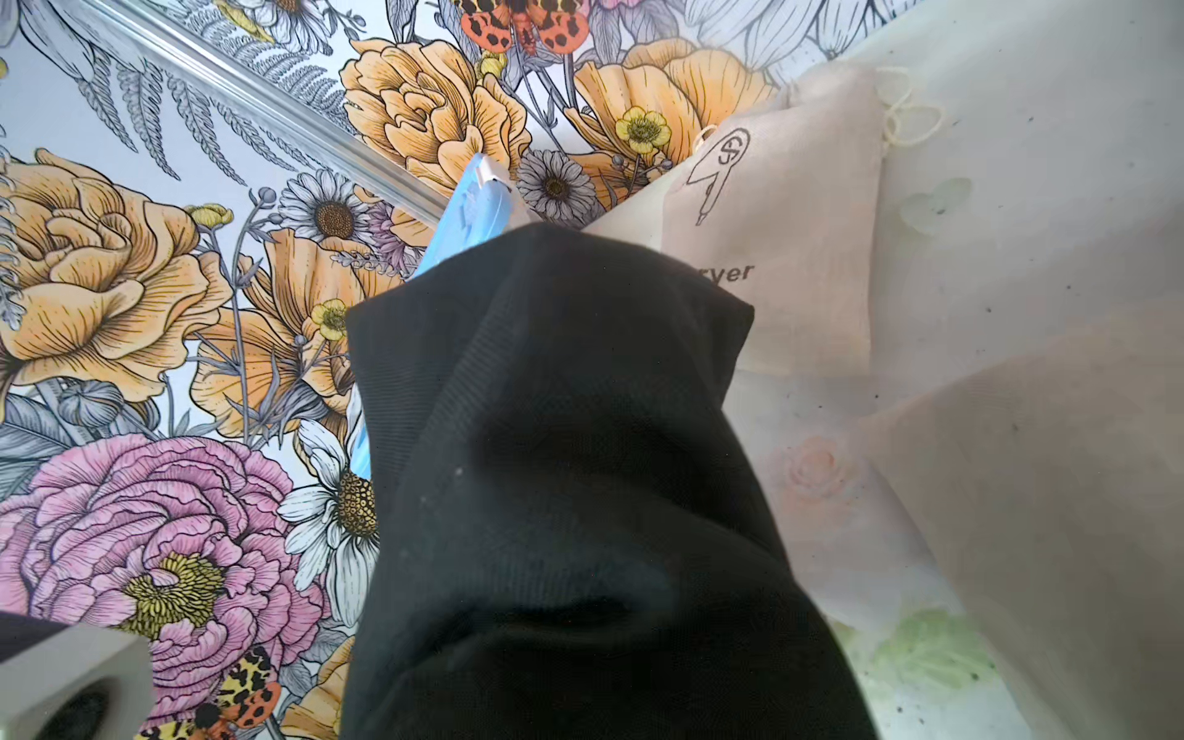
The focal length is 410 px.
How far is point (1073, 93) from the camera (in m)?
0.209
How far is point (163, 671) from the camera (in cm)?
47.6
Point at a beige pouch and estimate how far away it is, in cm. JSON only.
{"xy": [771, 201], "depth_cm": 26.2}
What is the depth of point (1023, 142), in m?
0.218
